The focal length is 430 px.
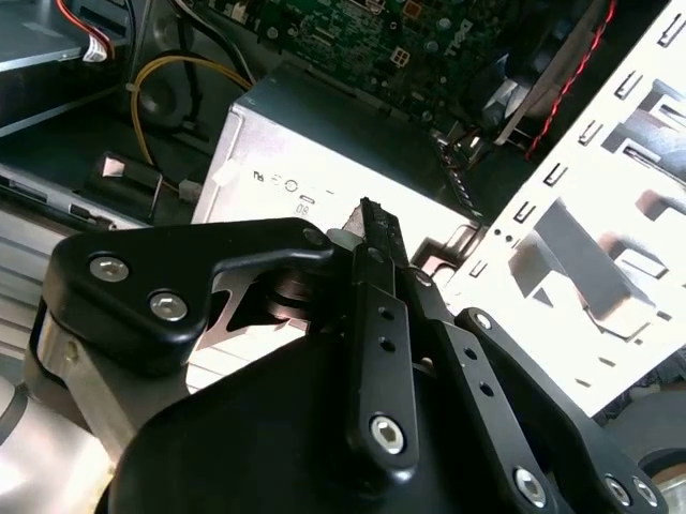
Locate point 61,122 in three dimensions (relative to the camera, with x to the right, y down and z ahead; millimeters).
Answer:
(-186, -87, 278)

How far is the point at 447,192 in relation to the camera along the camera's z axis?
9.48 inches

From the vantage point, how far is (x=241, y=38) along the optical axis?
0.313 metres

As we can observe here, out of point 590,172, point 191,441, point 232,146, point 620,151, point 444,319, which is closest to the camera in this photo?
point 191,441

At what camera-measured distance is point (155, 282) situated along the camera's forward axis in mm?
79

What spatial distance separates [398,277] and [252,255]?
0.049 meters

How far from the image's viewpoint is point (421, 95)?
323 millimetres

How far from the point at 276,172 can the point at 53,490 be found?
37.8 centimetres

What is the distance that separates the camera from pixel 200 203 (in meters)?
0.224

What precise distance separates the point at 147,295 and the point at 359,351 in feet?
0.131

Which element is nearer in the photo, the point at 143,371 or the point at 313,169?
the point at 143,371

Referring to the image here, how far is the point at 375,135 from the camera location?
10.70 inches

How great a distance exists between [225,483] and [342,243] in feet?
0.270

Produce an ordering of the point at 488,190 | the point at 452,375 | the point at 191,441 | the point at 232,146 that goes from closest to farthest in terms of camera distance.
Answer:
the point at 191,441, the point at 452,375, the point at 232,146, the point at 488,190

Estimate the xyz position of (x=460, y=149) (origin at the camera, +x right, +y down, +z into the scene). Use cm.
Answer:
(9.3, -8.2, 33.4)

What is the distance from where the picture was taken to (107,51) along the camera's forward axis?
0.892ft

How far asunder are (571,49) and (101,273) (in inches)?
7.61

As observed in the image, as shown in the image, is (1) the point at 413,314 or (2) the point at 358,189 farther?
(2) the point at 358,189

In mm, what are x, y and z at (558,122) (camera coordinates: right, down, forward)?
(97, -59, 188)

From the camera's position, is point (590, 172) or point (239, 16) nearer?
point (239, 16)

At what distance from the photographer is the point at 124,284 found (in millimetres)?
76

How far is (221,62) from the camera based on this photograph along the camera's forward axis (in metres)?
0.321
